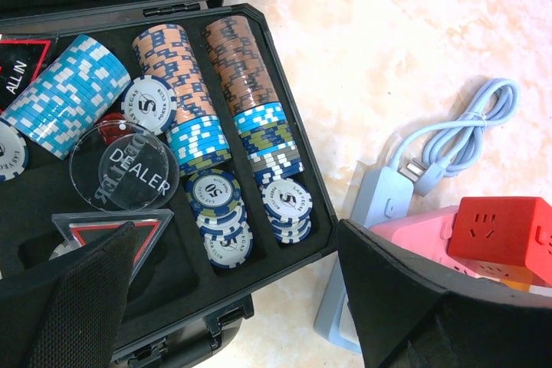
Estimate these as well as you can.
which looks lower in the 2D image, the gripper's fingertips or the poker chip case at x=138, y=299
The poker chip case at x=138, y=299.
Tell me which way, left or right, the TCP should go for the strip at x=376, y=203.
right
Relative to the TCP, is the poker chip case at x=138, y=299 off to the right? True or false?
False.
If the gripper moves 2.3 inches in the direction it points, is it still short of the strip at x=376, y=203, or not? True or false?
True.
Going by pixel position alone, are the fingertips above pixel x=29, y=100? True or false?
False.
